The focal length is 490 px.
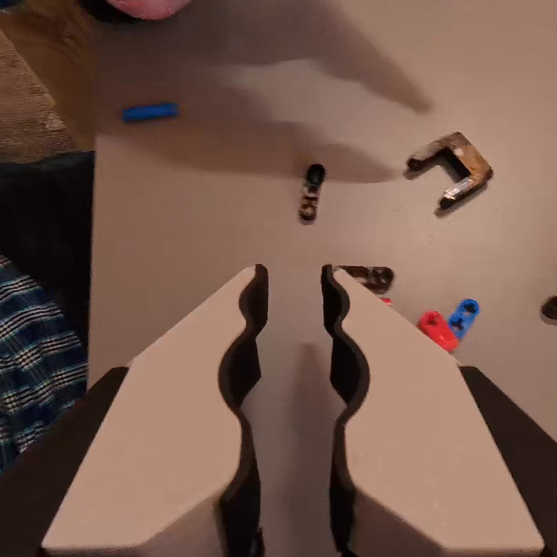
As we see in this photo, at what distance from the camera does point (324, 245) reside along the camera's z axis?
190mm

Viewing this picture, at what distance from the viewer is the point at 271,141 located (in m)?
0.210

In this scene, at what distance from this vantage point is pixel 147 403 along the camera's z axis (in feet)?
0.277

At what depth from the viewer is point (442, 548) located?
0.059m

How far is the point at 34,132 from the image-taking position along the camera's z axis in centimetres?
121.1

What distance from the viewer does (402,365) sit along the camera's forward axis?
0.304 feet

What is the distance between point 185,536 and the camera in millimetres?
63

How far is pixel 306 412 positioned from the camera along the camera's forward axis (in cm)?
16.6

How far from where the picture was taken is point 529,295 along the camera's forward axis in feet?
0.568
